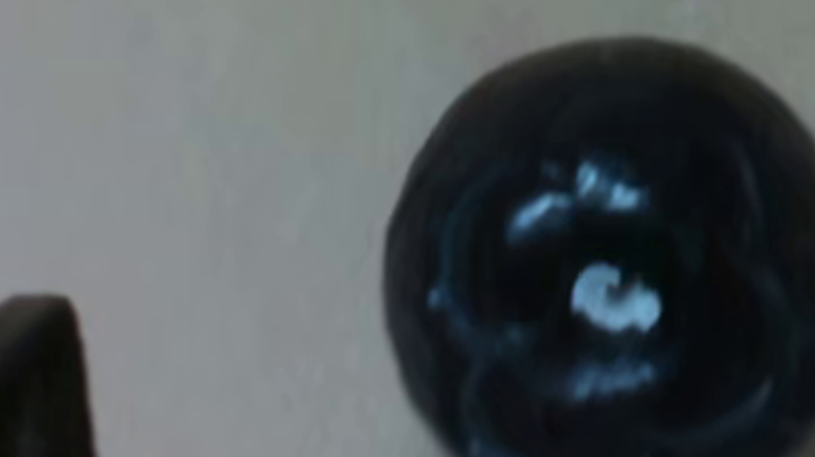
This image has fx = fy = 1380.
<question>fingertips to the ball near (621, 281) under 0.069 m? (Y/N)</question>
<answer>Y.</answer>
